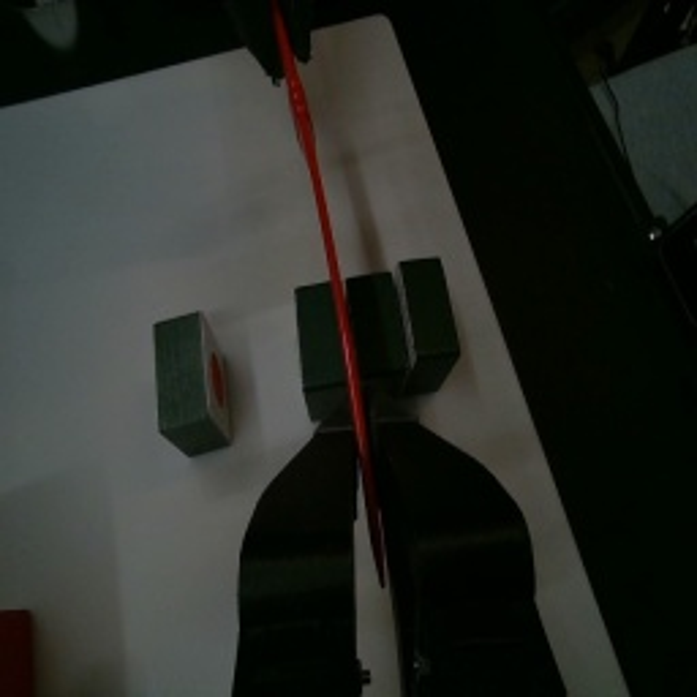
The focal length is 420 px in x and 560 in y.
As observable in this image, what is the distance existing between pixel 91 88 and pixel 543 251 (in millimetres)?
276

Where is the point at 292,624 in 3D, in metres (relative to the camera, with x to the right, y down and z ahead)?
(-0.010, 0.035, 0.070)

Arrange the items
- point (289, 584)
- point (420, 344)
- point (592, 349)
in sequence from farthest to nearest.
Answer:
point (592, 349) → point (420, 344) → point (289, 584)

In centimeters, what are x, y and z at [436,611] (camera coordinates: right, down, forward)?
(1.5, 3.3, 7.1)

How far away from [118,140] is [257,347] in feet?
0.45

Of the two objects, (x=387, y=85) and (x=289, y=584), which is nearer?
(x=289, y=584)

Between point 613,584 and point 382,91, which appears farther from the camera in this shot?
point 382,91

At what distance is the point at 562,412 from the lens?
19.4 centimetres

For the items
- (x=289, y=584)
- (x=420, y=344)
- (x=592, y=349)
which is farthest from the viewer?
(x=592, y=349)

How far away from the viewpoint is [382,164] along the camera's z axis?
9.33 inches

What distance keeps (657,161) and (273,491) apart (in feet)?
1.62

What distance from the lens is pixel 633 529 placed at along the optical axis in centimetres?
17.8

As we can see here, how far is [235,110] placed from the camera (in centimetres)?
25.2

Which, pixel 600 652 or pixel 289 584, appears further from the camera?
pixel 600 652

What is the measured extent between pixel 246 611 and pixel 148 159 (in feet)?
0.76

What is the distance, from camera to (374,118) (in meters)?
0.25

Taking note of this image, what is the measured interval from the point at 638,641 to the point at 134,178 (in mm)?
296

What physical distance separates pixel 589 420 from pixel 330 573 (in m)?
0.17

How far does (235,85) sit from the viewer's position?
257 millimetres

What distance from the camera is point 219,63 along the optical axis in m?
0.26

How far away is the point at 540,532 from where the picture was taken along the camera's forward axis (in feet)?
0.58

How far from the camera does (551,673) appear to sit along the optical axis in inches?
2.53

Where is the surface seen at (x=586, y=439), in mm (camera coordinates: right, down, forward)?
(108, 31, 190)
